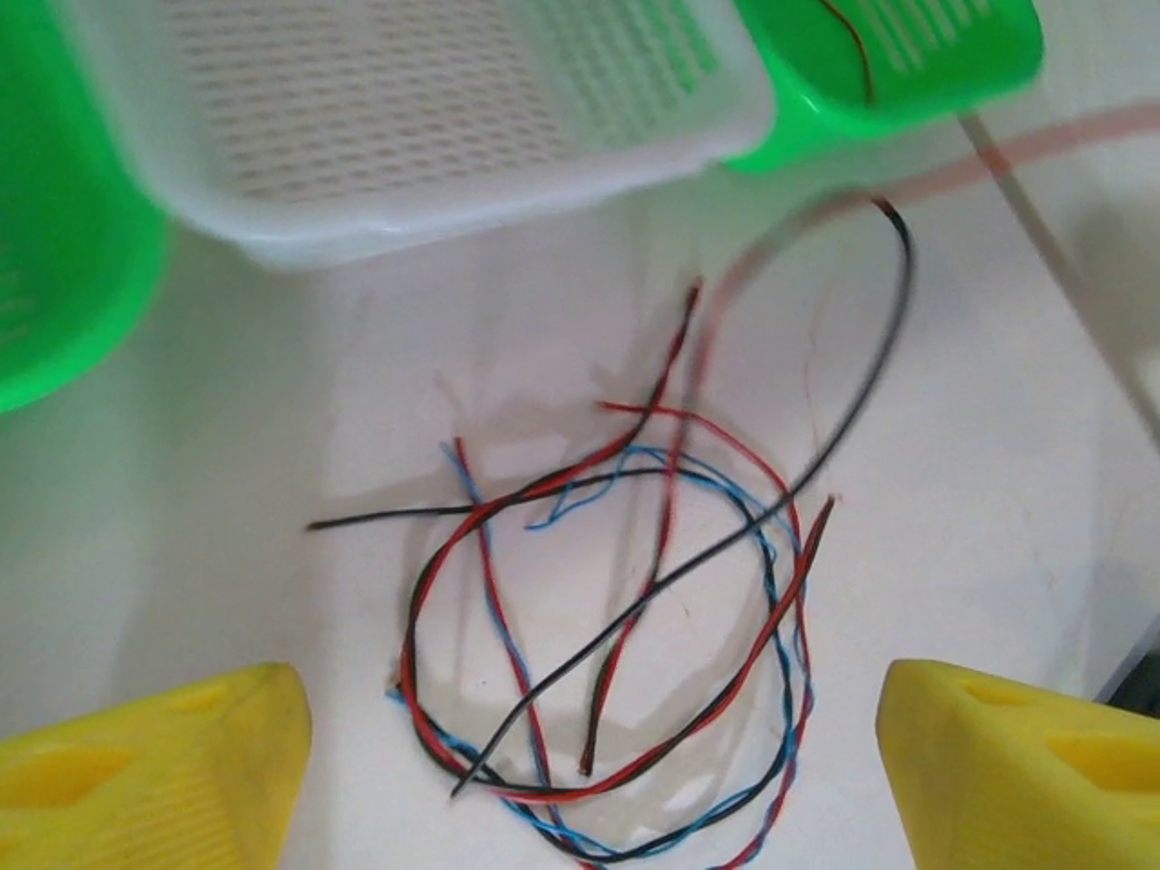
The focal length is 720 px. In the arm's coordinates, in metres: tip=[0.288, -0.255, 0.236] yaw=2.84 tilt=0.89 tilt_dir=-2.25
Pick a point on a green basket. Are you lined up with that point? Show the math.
Green basket: pixel (78, 212)
Going straight down, the gripper lands at: (365, 701)
Gap right in the picture ≈ -0.116 m
Gap up in the picture ≈ 0.155 m
Picture right, in the arm's axes = (cos(yaw), sin(yaw)) = (cos(2.84), sin(2.84)) = (-0.955, 0.297)
Picture up, in the arm's axes = (-sin(yaw), cos(yaw)) = (-0.297, -0.955)
Move = gap right × picture right + gap up × picture up = -0.116 × (-0.955, 0.297) + 0.155 × (-0.297, -0.955) = (0.065, -0.182) m
Goal = tip + move = (0.288, -0.255) + (0.065, -0.182) = (0.353, -0.437) m
Length of the move = √(0.065² + (-0.182)²) = 0.193 m
Lined up (within 0.02 m)? 0.193 ≥ 0.02, so no
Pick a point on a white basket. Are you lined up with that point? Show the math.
White basket: pixel (312, 131)
Going straight down, the gripper lands at: (365, 701)
Gap right in the picture ≈ -0.050 m
Gap up in the picture ≈ 0.252 m
Picture right, in the arm's axes = (cos(yaw), sin(yaw)) = (cos(2.84), sin(2.84)) = (-0.955, 0.297)
Picture up, in the arm's axes = (-sin(yaw), cos(yaw)) = (-0.297, -0.955)
Move = gap right × picture right + gap up × picture up = -0.050 × (-0.955, 0.297) + 0.252 × (-0.297, -0.955) = (-0.027, -0.256) m
Goal = tip + move = (0.288, -0.255) + (-0.027, -0.256) = (0.261, -0.511) m
Length of the move = √((-0.027)² + (-0.256)²) = 0.257 m
Lined up (within 0.02 m)? 0.257 ≥ 0.02, so no
